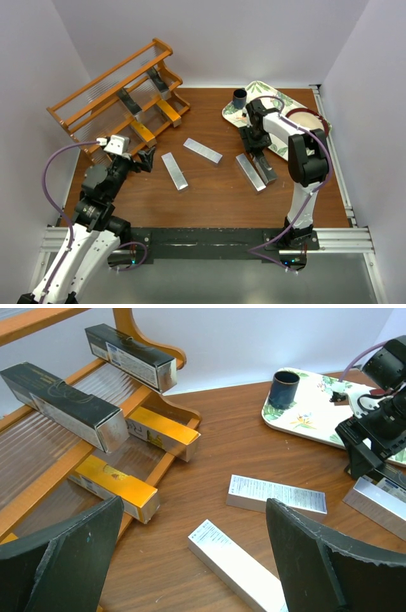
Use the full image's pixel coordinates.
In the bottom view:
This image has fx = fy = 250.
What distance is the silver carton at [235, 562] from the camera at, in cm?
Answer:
34.9 centimetres
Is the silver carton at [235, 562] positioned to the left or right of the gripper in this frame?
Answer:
right
